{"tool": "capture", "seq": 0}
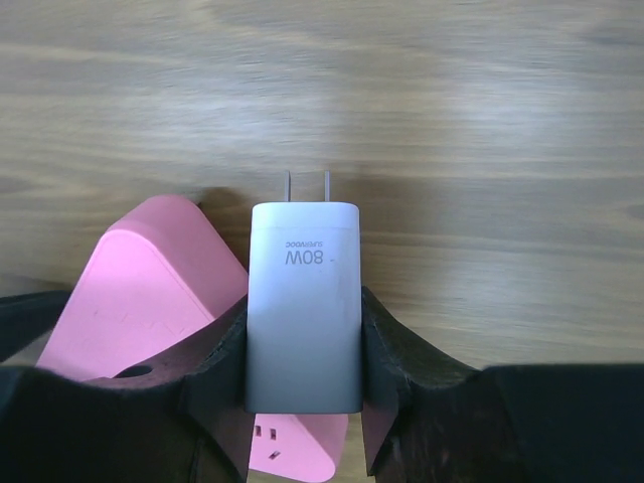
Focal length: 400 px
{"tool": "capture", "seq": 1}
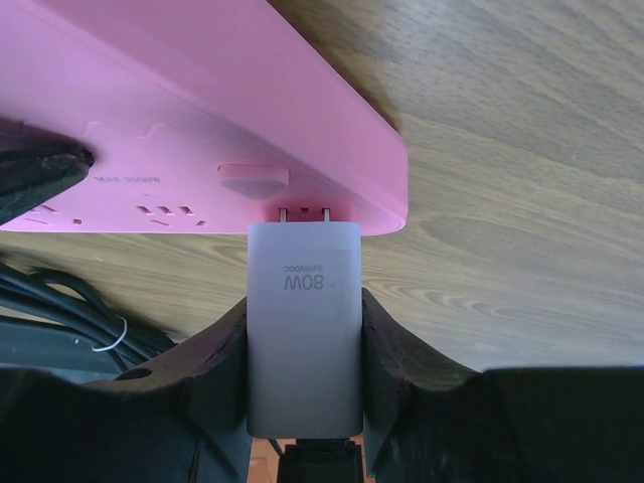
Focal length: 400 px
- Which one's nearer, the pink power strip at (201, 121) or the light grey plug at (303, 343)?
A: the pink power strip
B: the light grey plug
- A
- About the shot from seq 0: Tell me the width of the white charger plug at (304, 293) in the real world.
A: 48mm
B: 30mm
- B
